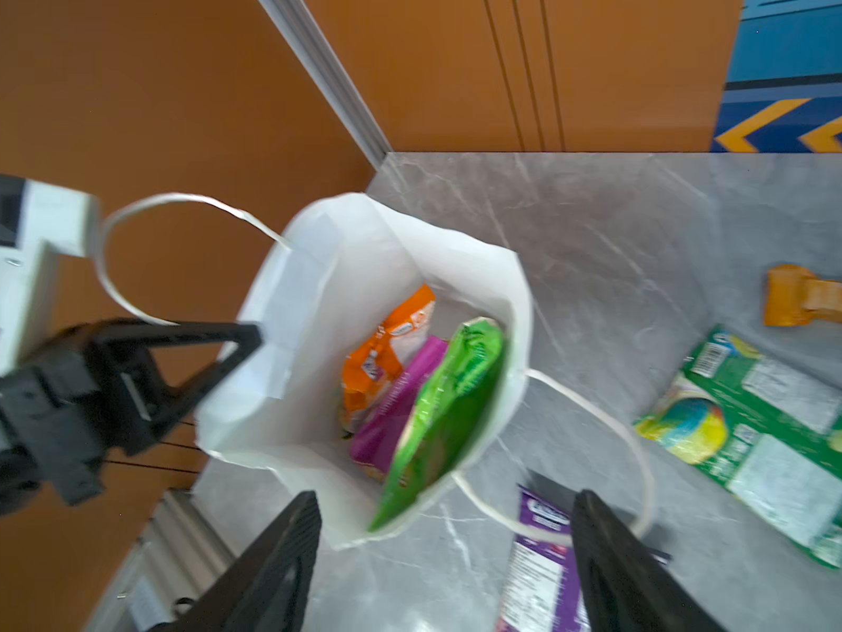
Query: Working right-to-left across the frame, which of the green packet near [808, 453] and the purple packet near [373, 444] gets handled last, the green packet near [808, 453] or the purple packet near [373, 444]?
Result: the purple packet
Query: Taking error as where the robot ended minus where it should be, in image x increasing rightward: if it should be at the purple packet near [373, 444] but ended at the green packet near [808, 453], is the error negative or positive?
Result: positive
